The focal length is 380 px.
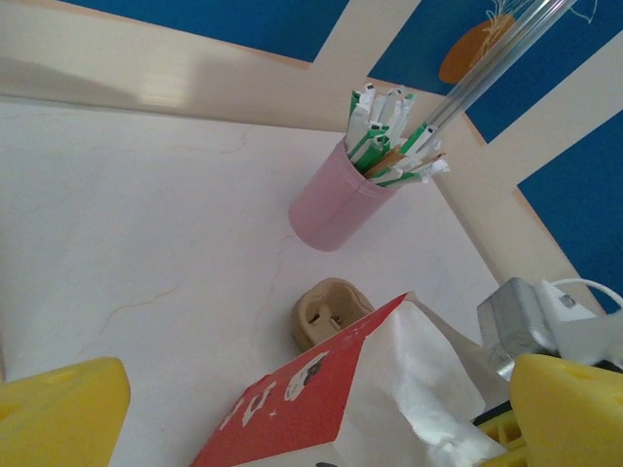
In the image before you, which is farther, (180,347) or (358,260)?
(358,260)

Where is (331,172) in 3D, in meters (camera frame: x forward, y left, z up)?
(0.504, -0.026, 0.079)

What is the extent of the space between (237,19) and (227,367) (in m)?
0.45

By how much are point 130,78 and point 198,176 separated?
6.46 inches

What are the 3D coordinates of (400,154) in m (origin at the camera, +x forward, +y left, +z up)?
(0.428, -0.099, 0.088)

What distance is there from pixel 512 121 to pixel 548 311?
76.7 cm

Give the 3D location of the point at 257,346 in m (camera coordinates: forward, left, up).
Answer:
(0.453, 0.064, -0.135)

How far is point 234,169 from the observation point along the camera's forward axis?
1.934 feet

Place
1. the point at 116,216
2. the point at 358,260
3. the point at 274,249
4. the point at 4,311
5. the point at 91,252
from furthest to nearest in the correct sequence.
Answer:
the point at 358,260
the point at 274,249
the point at 116,216
the point at 91,252
the point at 4,311

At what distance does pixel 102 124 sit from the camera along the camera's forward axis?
51.6cm

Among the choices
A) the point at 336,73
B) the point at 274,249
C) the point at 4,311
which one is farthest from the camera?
the point at 336,73

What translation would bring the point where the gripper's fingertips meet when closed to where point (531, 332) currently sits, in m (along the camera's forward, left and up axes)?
(0.042, -0.077, -0.001)

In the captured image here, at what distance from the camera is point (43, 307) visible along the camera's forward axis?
366 millimetres

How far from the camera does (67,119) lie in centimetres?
49.3

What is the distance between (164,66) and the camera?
0.54 meters

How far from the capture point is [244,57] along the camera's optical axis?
57.3 centimetres

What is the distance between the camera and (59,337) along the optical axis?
36.0cm

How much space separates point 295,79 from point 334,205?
0.865 ft

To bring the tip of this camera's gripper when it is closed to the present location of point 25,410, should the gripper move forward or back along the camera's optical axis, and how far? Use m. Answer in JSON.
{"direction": "back", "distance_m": 0.026}

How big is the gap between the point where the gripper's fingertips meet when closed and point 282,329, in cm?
40.0

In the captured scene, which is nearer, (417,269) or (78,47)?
(78,47)

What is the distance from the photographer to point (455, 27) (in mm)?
681

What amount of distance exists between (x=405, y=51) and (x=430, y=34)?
5.0cm

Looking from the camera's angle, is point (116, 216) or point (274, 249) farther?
point (274, 249)

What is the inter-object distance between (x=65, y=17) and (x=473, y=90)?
0.75m

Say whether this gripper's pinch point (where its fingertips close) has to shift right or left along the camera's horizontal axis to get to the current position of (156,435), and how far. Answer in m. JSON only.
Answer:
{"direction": "left", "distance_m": 0.148}

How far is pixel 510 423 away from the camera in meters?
0.19
